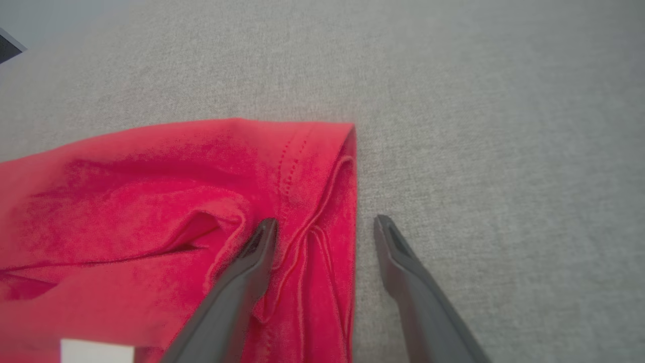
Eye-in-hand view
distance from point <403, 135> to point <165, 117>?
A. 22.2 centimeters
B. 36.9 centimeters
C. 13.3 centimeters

C

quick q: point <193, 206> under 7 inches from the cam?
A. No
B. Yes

B

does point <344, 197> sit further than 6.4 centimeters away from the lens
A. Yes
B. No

A

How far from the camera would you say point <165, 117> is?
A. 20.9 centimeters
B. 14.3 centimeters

B

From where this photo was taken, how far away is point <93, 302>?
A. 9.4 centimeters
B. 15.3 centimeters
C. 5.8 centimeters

A

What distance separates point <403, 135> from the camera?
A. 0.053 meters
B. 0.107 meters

B

